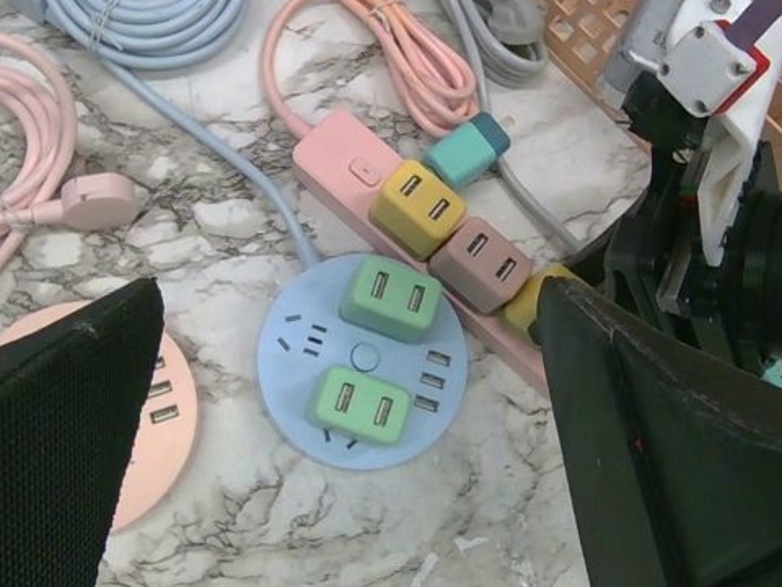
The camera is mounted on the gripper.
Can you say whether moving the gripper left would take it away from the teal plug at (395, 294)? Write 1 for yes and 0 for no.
1
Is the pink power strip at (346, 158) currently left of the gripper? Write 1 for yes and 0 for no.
1
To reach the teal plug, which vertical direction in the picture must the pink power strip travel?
down
